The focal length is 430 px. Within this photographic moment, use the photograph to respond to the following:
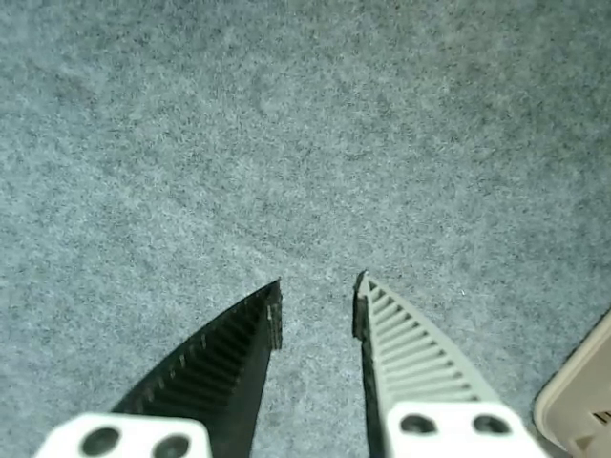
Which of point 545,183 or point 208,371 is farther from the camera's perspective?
point 545,183

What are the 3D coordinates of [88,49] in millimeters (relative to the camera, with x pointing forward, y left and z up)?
(198, 99, 82)

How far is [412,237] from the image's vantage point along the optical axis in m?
0.212

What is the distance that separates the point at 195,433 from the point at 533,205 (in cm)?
19.4

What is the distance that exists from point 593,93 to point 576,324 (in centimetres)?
11.4

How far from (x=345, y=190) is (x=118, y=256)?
0.380 ft

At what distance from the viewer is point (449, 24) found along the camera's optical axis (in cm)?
19.7

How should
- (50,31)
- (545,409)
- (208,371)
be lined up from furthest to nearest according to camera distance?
(545,409) → (50,31) → (208,371)

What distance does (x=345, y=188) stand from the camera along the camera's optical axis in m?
0.208

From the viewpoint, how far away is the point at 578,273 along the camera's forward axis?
21.6 centimetres

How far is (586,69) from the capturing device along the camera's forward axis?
0.656 feet

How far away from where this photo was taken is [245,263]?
0.702 feet

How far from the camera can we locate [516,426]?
0.242 feet

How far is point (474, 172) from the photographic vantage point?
20.7 centimetres

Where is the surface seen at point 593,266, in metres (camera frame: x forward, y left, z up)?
(0.215, -0.143, -0.019)

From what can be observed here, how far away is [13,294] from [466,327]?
0.229 metres

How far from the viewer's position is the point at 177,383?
88mm

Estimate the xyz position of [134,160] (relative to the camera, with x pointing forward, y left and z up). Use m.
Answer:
(0.206, 0.081, 0.032)

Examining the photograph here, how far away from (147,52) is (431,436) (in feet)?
0.637

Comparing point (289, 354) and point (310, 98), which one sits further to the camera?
point (289, 354)

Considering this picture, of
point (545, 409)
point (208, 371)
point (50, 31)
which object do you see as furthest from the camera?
point (545, 409)

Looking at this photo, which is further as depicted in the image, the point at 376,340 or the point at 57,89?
the point at 57,89
